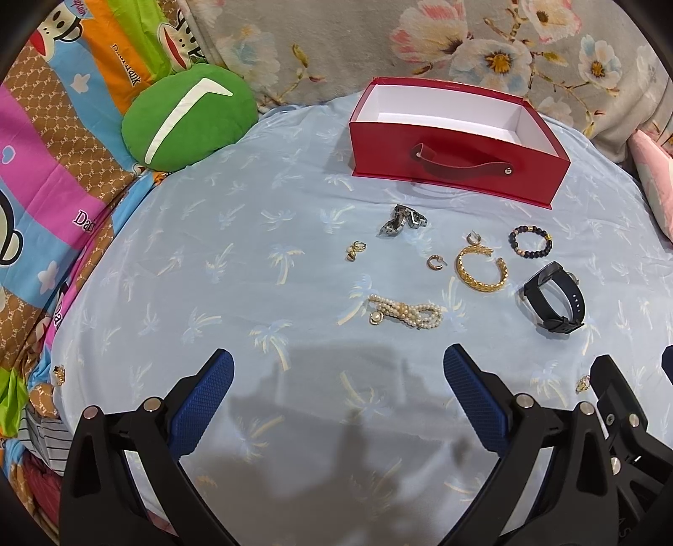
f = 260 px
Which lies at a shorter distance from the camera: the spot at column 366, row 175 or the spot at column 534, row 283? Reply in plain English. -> That would be the spot at column 534, row 283.
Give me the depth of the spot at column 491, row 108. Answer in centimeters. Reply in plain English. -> Around 38.6 cm.
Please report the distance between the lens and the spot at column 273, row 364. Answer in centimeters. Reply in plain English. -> 21.6 cm.
